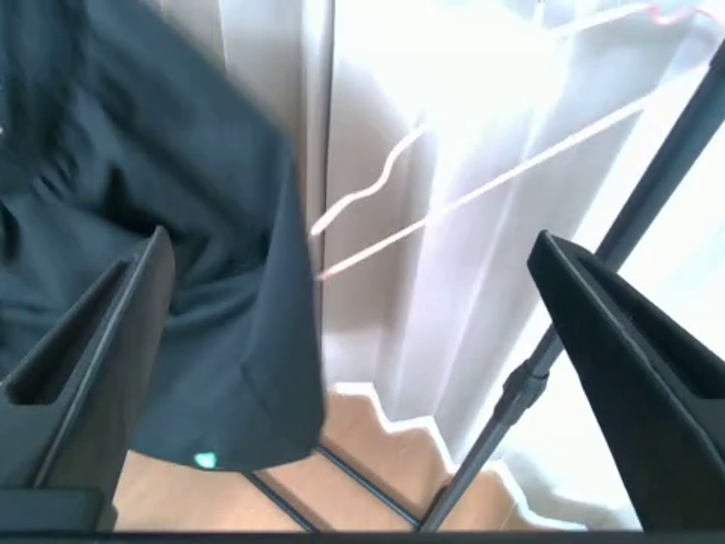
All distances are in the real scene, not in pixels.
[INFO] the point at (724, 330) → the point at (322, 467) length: 36.1 inches
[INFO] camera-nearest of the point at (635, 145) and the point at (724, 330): the point at (635, 145)
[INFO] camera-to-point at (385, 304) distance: 43.2 inches
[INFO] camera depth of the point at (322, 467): 48.5 inches
